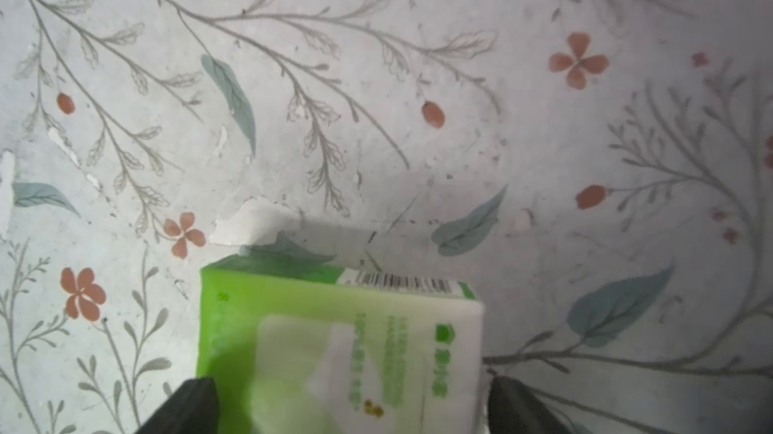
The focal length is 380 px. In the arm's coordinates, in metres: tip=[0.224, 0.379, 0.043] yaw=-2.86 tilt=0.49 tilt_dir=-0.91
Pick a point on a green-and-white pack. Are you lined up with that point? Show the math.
Green-and-white pack: at (342, 355)
Spot straight below the gripper: (353, 404)
Offset right in the image ≈ -0.003 m
Offset up in the image ≈ 0.012 m
Image right, in the arm's axes = (cos(yaw), sin(yaw)) = (cos(-2.86), sin(-2.86)) = (-0.961, -0.278)
Image up, in the arm's axes = (-sin(yaw), cos(yaw)) = (0.278, -0.961)
Move = offset right * image right + offset up * image up = -0.003 * (-0.961, -0.278) + 0.012 * (0.278, -0.961) = (0.006, -0.011) m
Target = tip + move = (0.224, 0.379) + (0.006, -0.011) = (0.230, 0.368) m
Distance to move = sqrt(0.006^2 + (-0.011)^2) = 0.013 m
Lined up (within 0.02 m)? 0.013 < 0.02, so yes
